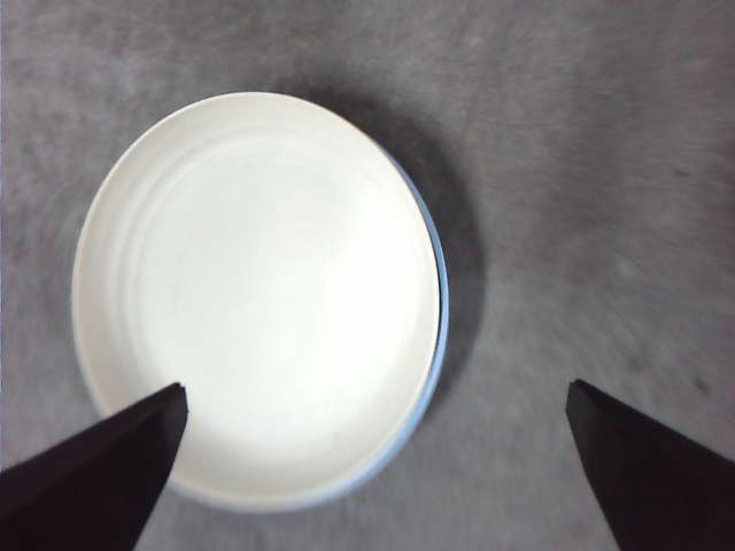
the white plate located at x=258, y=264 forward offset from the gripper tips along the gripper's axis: 6.0 in
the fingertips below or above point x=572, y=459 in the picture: Above
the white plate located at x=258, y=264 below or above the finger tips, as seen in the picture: Above
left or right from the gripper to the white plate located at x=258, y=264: Left
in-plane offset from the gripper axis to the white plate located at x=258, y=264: 2.5 in to the left; 0.9 in down
